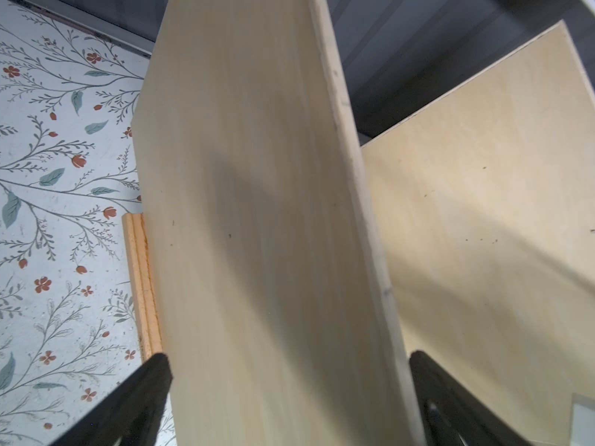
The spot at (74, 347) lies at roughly 291 mm from the camera.
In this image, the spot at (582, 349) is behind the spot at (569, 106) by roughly 54 mm.
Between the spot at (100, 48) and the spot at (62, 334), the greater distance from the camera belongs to the spot at (100, 48).
